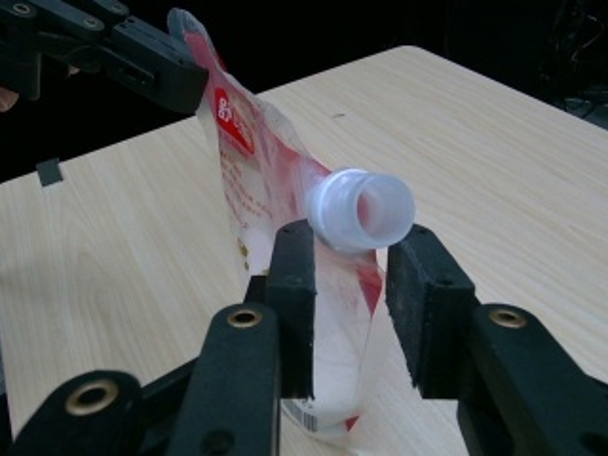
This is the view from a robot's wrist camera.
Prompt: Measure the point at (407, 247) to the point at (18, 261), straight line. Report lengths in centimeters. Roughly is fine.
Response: Straight-line distance, the point at (407, 247) to the point at (18, 261): 38 centimetres.

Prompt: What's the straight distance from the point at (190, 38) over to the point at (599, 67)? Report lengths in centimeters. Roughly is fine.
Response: The estimated distance from the point at (599, 67) to the point at (190, 38) is 194 centimetres.

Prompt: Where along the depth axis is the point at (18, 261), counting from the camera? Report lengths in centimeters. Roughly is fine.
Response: The camera's distance to the point at (18, 261) comes out to 36 centimetres.

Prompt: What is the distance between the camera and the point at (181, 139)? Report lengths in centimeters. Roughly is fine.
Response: The camera sees the point at (181, 139) at a depth of 47 centimetres.

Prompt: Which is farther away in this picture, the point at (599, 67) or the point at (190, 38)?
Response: In terms of distance to the camera, between the point at (599, 67) and the point at (190, 38) the larger belongs to the point at (599, 67).

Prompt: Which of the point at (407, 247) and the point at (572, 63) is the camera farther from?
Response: From the camera's viewpoint, the farther of the point at (407, 247) and the point at (572, 63) is the point at (572, 63).

